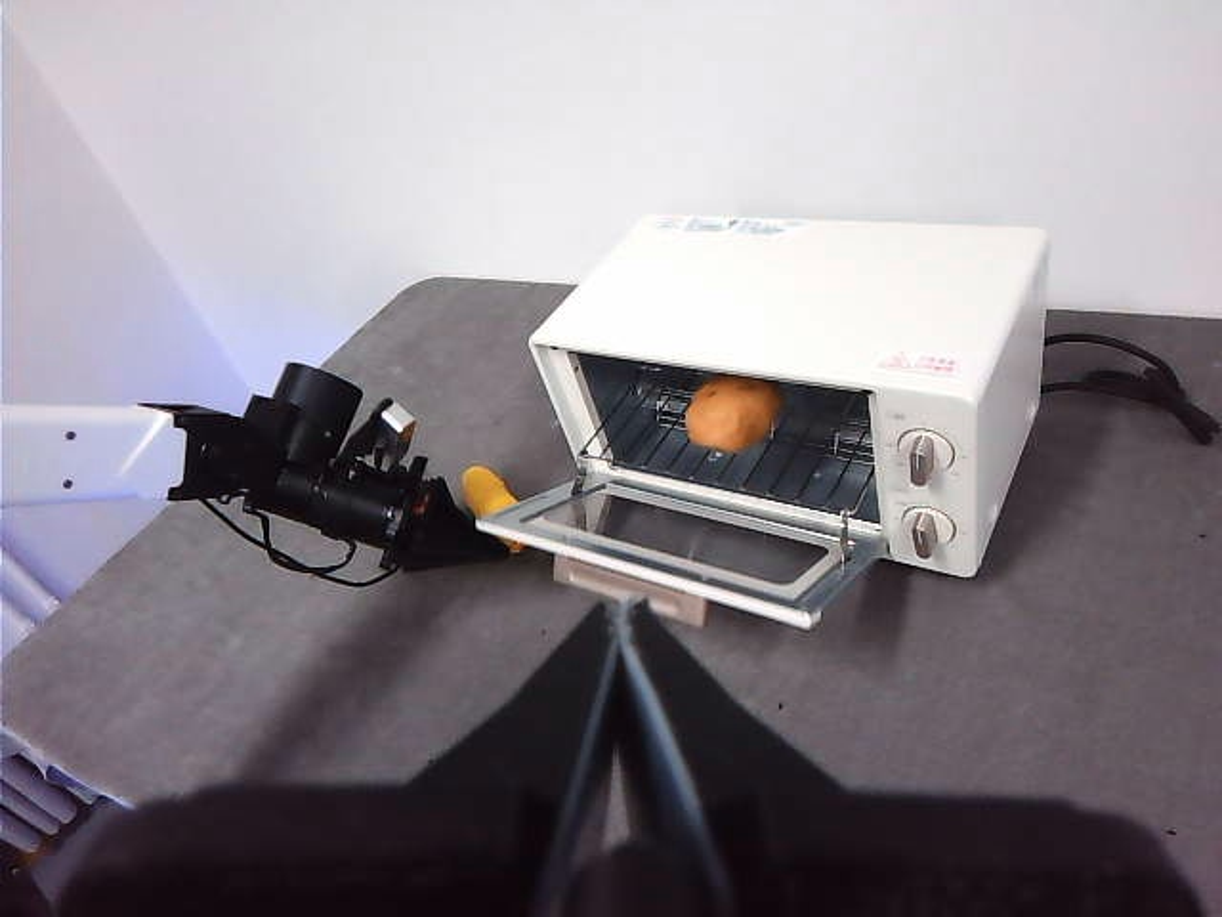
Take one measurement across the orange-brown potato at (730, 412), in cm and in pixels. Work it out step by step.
Physical size ≈ 6.8 cm
Edges: (689, 405), (773, 421)
Size in pixels = sqrt((773 - 689)^2 + (421 - 405)^2) = 86 px
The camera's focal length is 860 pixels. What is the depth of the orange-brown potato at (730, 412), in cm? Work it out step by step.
Distance from the camera = focal length * physical size / size in pixels = 860 * 6.8 / 86 = 68.0 cm
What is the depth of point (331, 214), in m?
1.28
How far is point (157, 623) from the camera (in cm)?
86.1
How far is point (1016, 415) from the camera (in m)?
0.67
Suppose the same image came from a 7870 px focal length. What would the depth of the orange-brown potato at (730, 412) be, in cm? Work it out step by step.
Distance from the camera = focal length * physical size / size in pixels = 7870 * 6.8 / 86 = 622.3 cm
